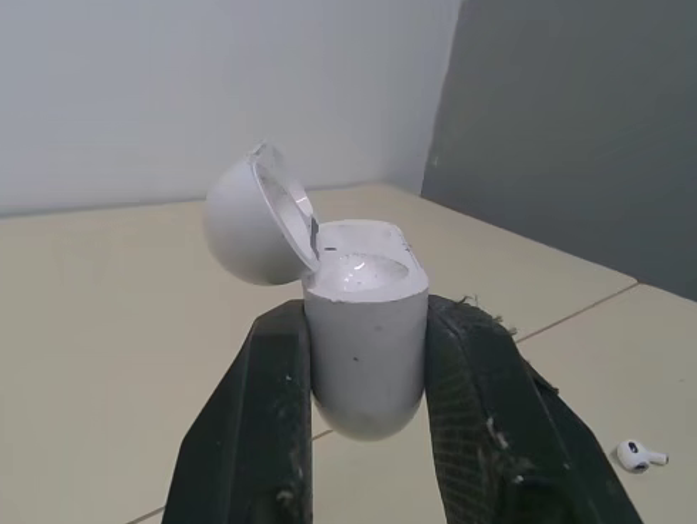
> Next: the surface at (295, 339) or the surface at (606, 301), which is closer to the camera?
the surface at (295, 339)
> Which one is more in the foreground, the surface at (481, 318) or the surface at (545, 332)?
the surface at (481, 318)
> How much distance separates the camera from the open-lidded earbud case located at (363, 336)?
8.0 centimetres
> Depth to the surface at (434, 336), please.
8.5 centimetres
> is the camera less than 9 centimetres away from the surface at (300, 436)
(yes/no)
yes
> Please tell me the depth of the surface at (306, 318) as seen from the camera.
8.7 centimetres
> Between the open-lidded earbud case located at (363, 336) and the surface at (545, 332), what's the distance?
41.4 centimetres
